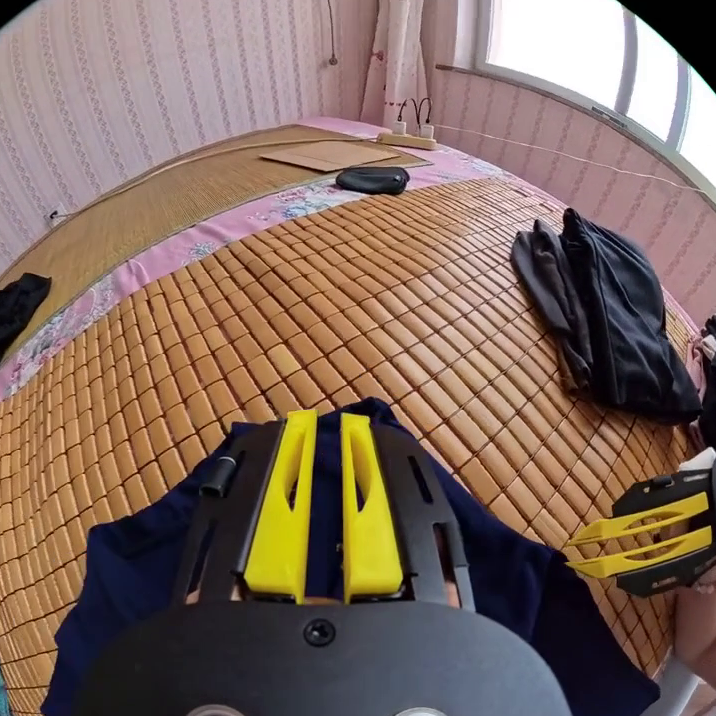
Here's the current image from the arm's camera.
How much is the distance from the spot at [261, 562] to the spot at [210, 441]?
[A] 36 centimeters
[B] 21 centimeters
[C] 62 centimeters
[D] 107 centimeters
[B]

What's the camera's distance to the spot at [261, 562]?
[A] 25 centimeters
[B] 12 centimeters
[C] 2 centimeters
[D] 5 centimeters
[D]

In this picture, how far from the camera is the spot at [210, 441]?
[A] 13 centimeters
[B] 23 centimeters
[B]

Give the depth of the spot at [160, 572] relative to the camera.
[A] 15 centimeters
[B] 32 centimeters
[A]

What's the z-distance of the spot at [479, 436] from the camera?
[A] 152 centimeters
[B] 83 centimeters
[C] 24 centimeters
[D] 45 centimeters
[C]

